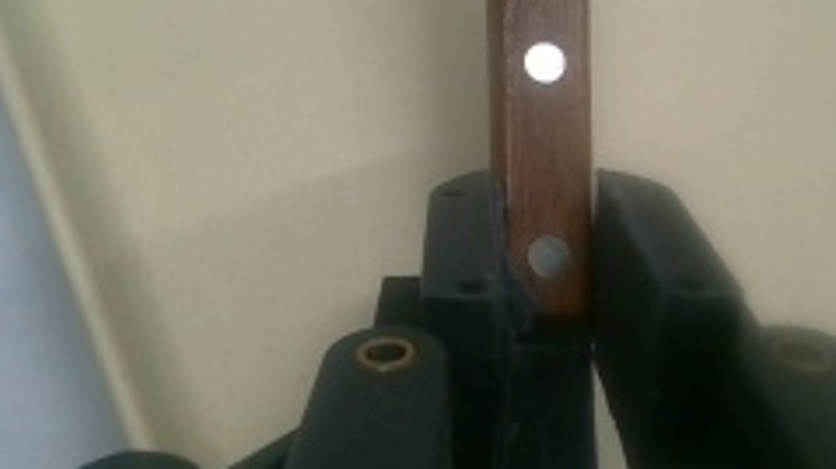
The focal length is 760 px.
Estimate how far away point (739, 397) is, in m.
0.072
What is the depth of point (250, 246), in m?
0.117
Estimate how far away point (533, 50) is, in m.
0.094
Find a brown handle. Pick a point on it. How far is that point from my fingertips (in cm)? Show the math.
Where the fingertips would meet: at (533, 278), depth ~ 11.4 cm
Brown handle: at (557, 232), depth ~ 9.4 cm
Ahead = object depth - fingertip depth = 9.4 - 11.4 = -2.0 cm
Right of the fingertips ~ 0.1 cm
Down from the fingertips ~ -0.7 cm
Distance = sqrt(ahead**2 + right**2 + down**2) = sqrt((-2.0)**2 + 0.1**2 + (-0.7)**2) = 2.1 cm
